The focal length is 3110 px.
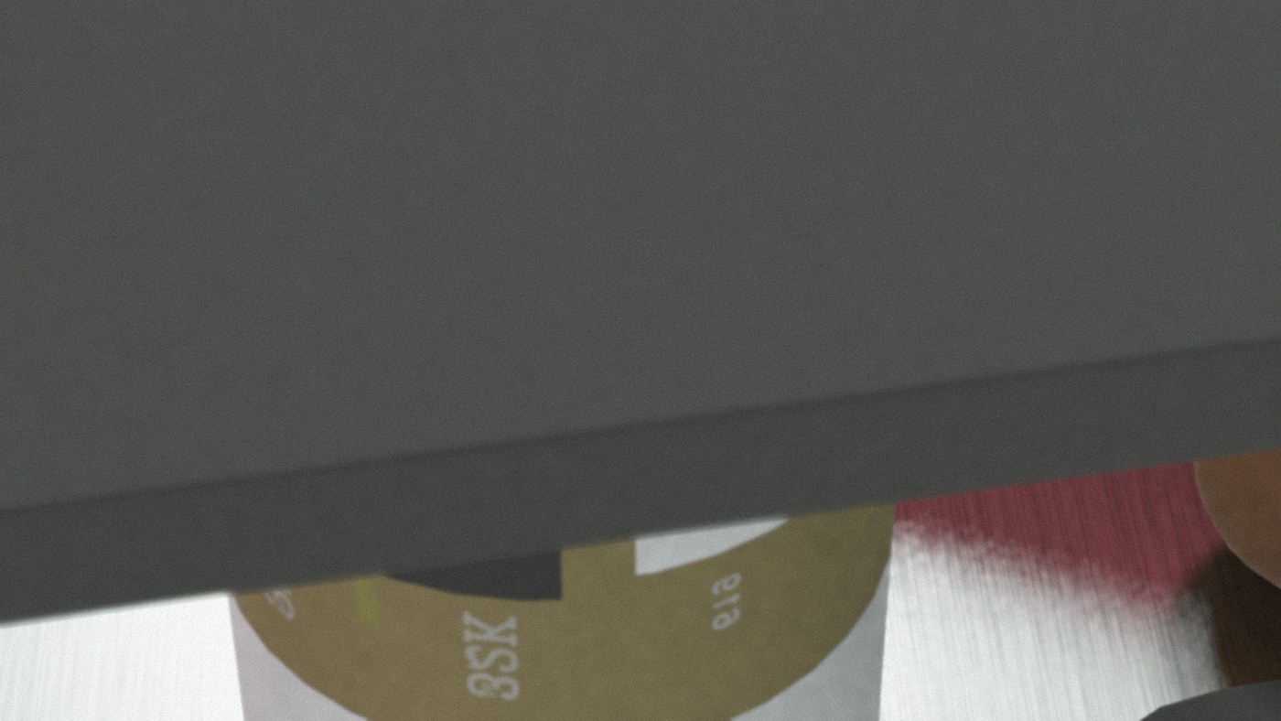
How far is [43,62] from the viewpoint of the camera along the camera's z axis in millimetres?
174

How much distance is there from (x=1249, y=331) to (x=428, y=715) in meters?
0.136

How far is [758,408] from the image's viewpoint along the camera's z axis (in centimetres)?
20.3

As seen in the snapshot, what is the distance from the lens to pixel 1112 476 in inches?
16.19

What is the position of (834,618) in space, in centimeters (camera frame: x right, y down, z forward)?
(2.1, 2.7, 33.0)

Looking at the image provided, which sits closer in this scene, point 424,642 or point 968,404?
point 968,404

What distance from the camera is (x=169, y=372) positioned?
0.626 feet

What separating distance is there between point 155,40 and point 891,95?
0.044m

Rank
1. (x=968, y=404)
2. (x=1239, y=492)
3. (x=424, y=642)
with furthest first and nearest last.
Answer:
(x=1239, y=492), (x=424, y=642), (x=968, y=404)

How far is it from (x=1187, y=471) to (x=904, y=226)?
22.6 centimetres

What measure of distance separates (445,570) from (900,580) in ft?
0.346

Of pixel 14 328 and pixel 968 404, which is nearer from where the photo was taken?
pixel 14 328

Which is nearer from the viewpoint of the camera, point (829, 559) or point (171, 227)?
point (171, 227)

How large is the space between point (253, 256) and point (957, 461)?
0.171ft

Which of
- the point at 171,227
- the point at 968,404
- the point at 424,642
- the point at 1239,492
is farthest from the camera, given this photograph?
the point at 1239,492

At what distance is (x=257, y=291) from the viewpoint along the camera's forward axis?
0.616ft

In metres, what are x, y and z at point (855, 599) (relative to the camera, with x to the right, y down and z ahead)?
(0.023, 0.026, 0.333)

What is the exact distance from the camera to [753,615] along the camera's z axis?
0.318 metres

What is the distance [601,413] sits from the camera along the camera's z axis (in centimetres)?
20.0

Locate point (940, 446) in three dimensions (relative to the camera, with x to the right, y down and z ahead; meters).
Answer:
(0.020, 0.006, 0.209)

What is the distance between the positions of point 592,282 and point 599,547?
113 mm

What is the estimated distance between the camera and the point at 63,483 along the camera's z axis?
19.5 centimetres

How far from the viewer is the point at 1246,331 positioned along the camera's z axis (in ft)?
0.677
